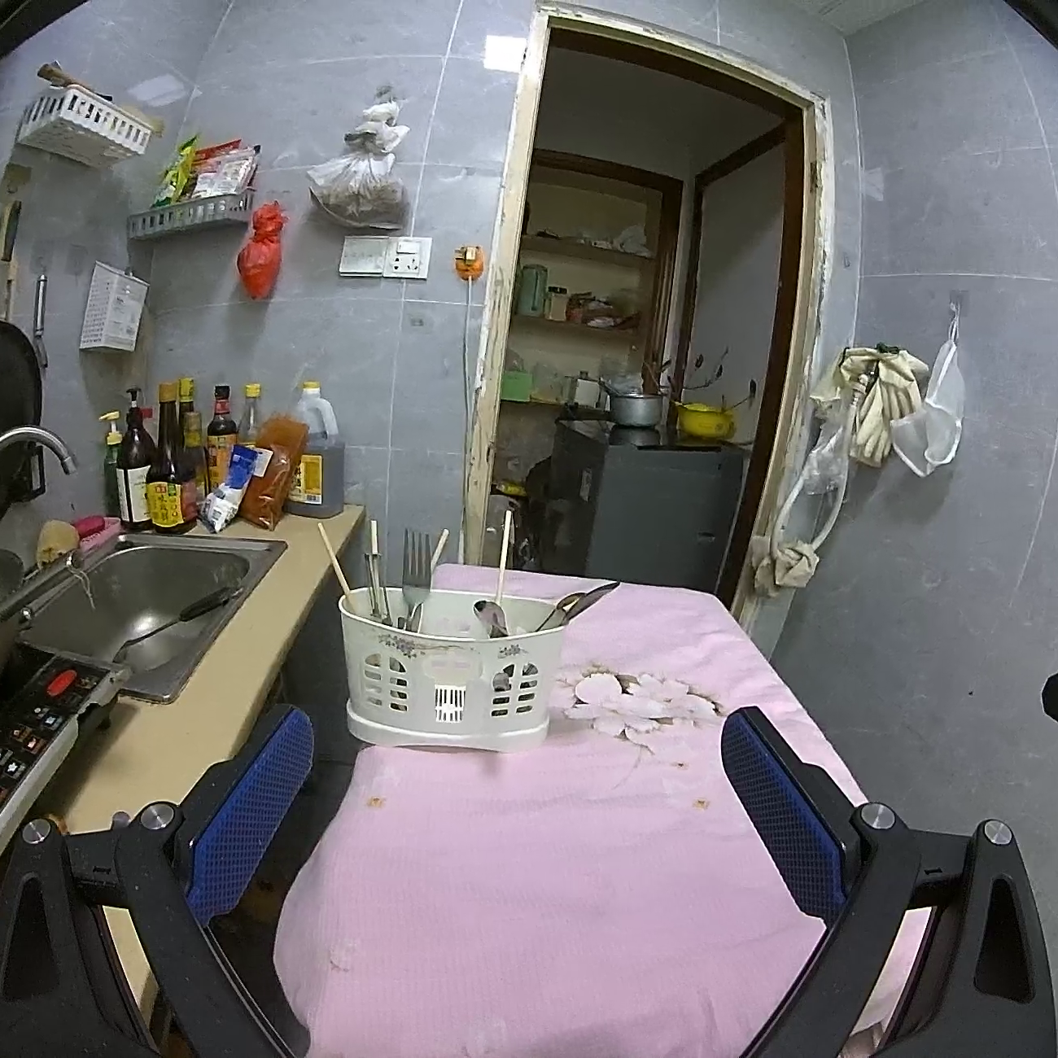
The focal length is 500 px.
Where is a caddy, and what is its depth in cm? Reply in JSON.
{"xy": [449, 668], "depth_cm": 37.9}
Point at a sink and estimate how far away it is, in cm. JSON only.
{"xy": [152, 587], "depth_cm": 69.2}
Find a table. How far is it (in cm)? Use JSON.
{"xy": [567, 855], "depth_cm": 32.2}
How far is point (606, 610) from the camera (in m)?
0.69
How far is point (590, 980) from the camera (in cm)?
22.6
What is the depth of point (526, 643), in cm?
38.4
